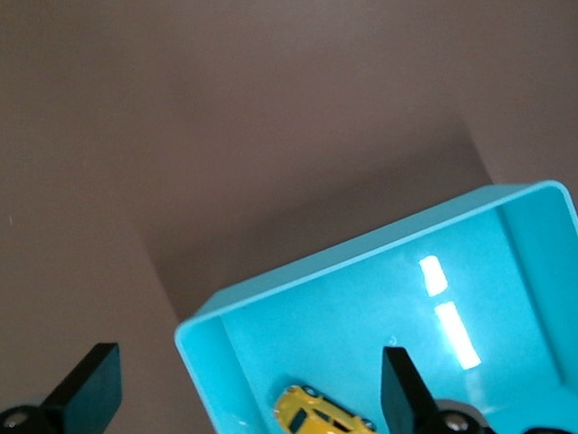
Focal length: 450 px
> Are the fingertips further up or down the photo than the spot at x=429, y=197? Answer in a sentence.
In the photo, the fingertips appear further down.
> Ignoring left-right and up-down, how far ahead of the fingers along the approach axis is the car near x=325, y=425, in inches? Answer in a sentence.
The along-axis distance from the fingertips to the car near x=325, y=425 works out to 8.7 inches.
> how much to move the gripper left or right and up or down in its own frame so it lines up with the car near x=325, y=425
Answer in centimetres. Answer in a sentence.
To line the gripper up with the car near x=325, y=425 in its own frame, it should move 5.1 centimetres to the right and 17.9 centimetres down.
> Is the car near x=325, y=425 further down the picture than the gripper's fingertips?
Yes.
